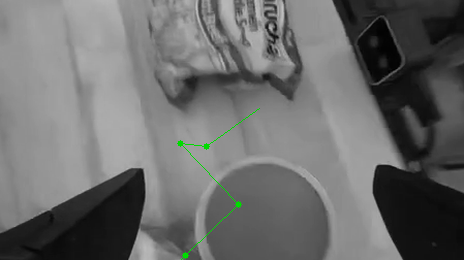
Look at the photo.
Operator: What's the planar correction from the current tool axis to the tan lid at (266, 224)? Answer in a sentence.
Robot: The in-plane displacement between the gripper axis and the tan lid at (266, 224) amounts to 0.5 cm right and 2.7 cm down.
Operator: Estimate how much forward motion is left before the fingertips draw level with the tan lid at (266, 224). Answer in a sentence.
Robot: Looking down the gripper's axis, the fingertips are behind the tan lid at (266, 224) by 1.1 cm.
